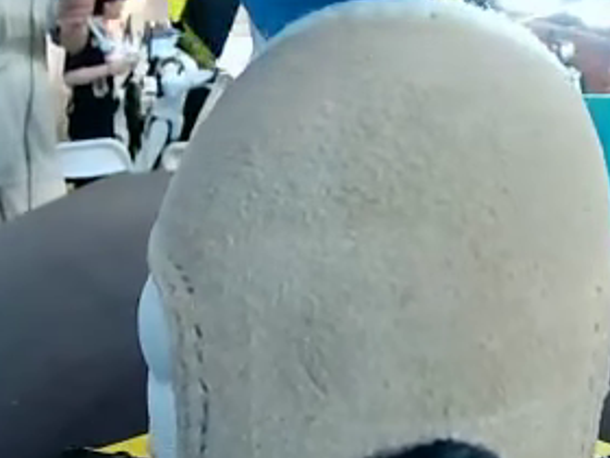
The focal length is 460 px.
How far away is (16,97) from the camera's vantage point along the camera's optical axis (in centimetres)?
80.3

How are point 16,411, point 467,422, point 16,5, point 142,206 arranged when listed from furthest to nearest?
point 16,5 → point 142,206 → point 16,411 → point 467,422

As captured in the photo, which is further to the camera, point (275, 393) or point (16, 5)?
point (16, 5)

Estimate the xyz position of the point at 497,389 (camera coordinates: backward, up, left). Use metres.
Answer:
(-0.051, -0.020, -0.024)

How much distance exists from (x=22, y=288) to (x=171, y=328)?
1.008 feet

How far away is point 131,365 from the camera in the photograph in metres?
0.200

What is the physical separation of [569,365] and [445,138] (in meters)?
0.035

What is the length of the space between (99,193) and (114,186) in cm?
7.0

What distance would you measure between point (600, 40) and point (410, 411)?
6.500 metres

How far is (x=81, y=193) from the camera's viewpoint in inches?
27.02

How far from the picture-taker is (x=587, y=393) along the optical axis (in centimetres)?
5.5

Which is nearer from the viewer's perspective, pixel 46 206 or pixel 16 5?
pixel 46 206

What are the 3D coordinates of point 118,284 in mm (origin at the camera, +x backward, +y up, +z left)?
(-302, -37, 132)

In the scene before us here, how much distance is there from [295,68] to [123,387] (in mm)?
175

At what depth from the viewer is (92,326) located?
0.787 feet

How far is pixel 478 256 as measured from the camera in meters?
0.051

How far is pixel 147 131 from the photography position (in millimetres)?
3219

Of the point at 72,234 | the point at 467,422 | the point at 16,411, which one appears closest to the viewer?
the point at 467,422

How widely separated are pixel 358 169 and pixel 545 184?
0.023m

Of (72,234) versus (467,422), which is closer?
(467,422)

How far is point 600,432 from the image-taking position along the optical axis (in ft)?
0.444

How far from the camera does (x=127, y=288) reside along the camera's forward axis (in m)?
0.295

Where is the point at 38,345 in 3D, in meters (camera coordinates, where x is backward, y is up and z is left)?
(-0.214, -0.060, 0.148)
